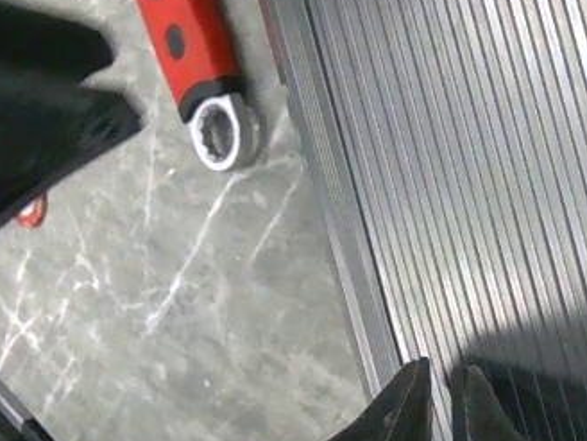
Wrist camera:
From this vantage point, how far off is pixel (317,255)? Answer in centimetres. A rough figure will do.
Maybe 31 centimetres.
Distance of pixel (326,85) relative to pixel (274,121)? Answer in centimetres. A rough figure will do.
The distance is about 16 centimetres.
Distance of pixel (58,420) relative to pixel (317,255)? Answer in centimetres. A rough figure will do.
Roughly 25 centimetres in a straight line.
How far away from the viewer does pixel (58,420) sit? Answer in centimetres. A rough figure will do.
Its depth is about 49 centimetres.
